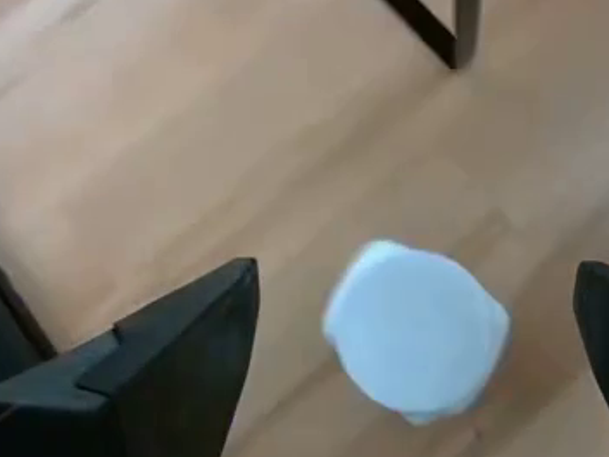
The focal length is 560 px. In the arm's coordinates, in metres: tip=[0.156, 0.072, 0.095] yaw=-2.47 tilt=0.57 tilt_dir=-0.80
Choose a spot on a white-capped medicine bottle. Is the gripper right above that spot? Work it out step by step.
White-capped medicine bottle: at (414, 328)
Where the gripper would land: (426, 295)
Offset right in the picture ≈ -0.003 m
Offset up in the picture ≈ -0.009 m
Picture right, in the arm's axes = (cos(yaw), sin(yaw)) = (cos(-2.47), sin(-2.47)) = (-0.783, -0.622)
Picture up, in the arm's axes = (-sin(yaw), cos(yaw)) = (0.622, -0.783)
Move = offset right · picture right + offset up · picture up = -0.003 · (-0.783, -0.622) + (-0.009) · (0.622, -0.783) = (-0.003, 0.009) m
Target = tip + move = (0.156, 0.072) + (-0.003, 0.009) = (0.153, 0.081) m
Distance to move = √((-0.003)² + 0.009²) = 0.009 m
Lined up (within 0.02 m)? 0.009 < 0.02, so yes
